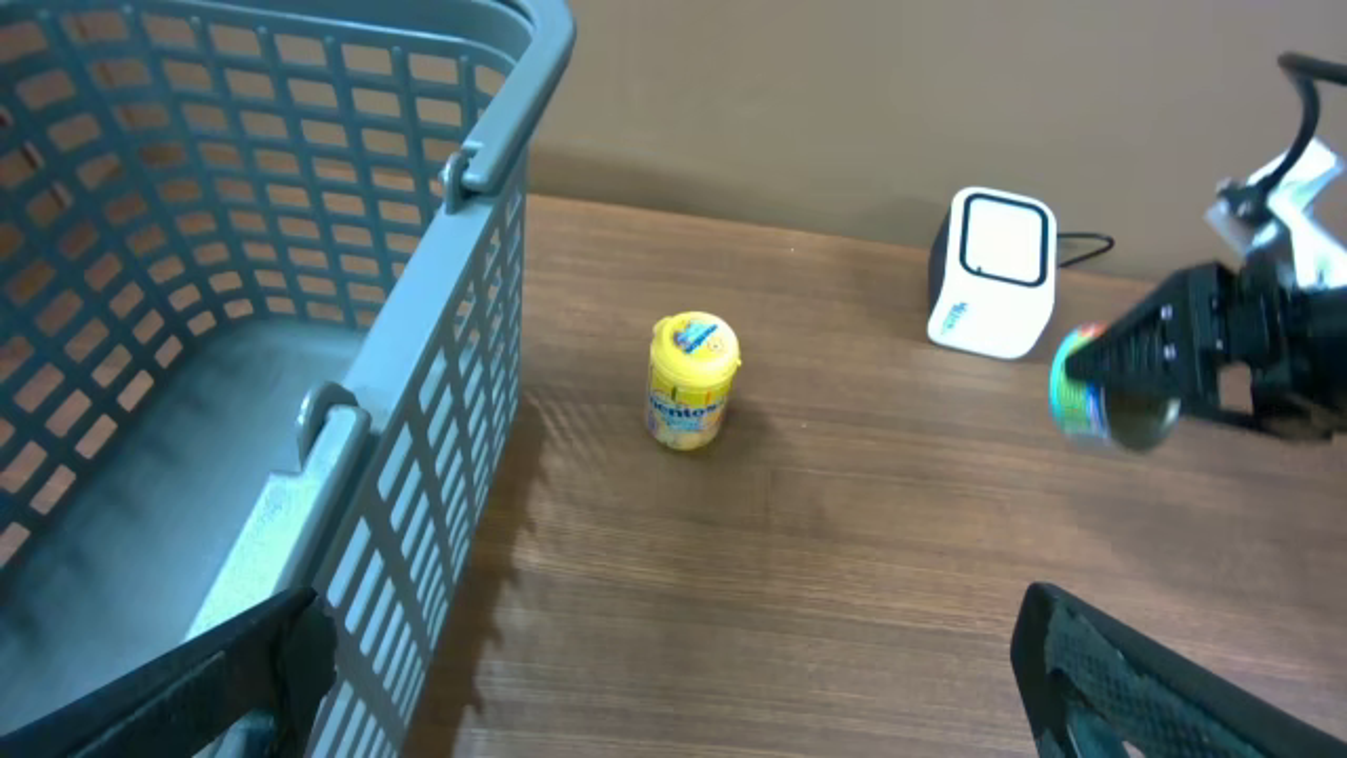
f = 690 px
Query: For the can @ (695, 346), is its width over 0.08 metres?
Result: no
